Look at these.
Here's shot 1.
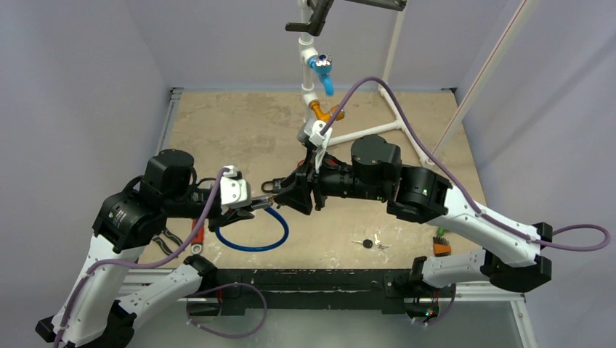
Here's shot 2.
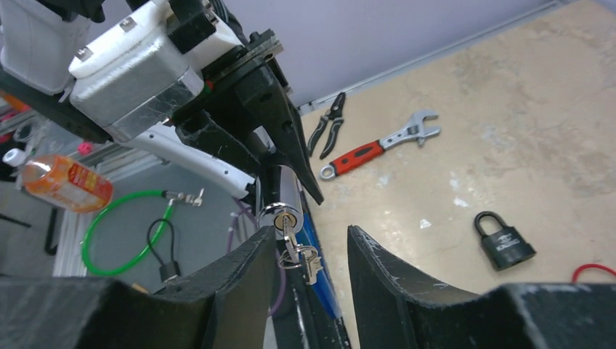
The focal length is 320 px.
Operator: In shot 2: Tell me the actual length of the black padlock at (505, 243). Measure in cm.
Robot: 9.0 cm
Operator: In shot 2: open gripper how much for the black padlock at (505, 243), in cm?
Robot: 5.4 cm
